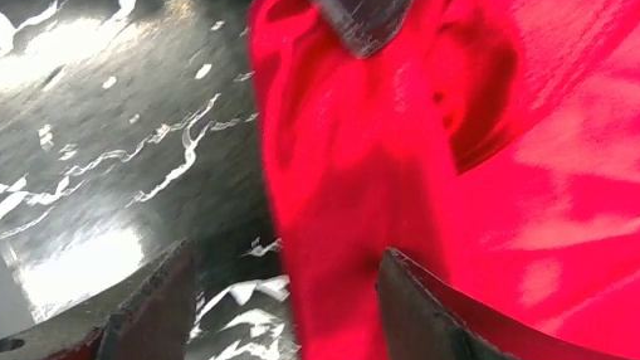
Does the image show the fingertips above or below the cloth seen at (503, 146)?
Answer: Below
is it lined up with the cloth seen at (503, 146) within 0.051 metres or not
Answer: No
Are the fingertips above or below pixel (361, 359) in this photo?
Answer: Above
